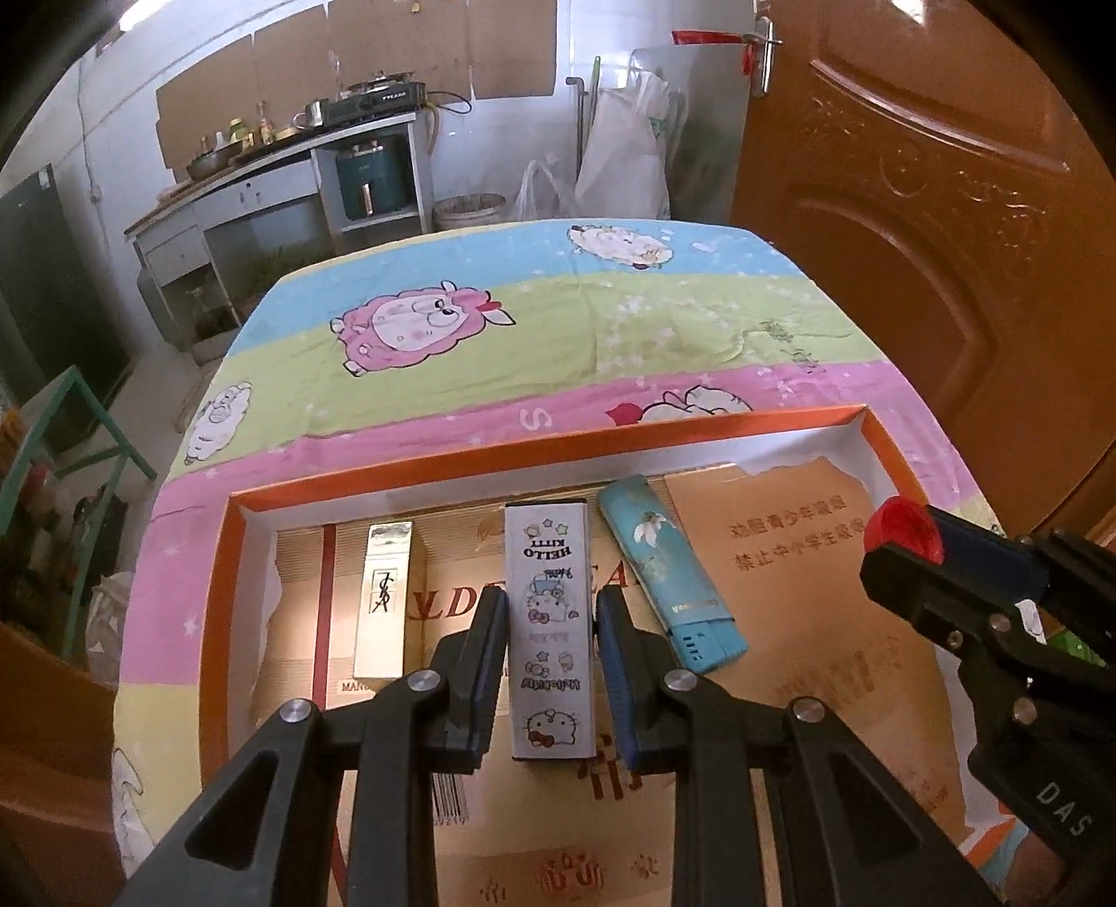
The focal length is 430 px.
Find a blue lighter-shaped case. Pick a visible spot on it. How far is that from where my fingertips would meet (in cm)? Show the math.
Where the fingertips would meet: at (553, 599), depth ≈ 13.1 cm
Blue lighter-shaped case: at (670, 569), depth ≈ 14.4 cm
Forward = object depth - fingertip depth = 14.4 - 13.1 = 1.3 cm
Right of the fingertips ≈ 4.1 cm
Down from the fingertips ≈ -0.6 cm
Straight-line distance = √(forward² + right² + down²) = √(1.3² + 4.1² + (-0.6)²) = 4.3 cm
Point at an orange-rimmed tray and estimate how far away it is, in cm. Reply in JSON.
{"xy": [545, 448], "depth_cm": 16.0}
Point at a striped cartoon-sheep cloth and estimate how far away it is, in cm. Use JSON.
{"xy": [559, 328], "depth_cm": 25.6}
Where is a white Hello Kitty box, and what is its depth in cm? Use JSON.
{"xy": [552, 632], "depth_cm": 11.6}
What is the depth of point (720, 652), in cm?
12.5
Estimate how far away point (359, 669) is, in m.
0.119
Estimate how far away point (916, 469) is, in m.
0.194
